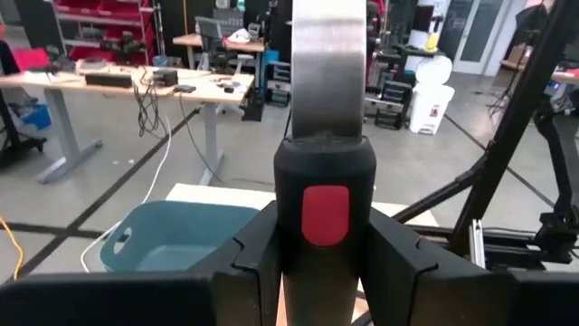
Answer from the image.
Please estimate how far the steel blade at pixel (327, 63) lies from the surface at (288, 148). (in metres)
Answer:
About 0.024 metres
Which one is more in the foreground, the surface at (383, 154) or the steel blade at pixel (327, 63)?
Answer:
The steel blade at pixel (327, 63)
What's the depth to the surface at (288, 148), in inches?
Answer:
About 3.0 inches
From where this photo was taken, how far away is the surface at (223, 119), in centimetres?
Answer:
About 375.2 centimetres
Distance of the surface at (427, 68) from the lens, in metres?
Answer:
About 3.566 metres
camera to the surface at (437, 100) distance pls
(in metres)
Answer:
About 3.544 metres
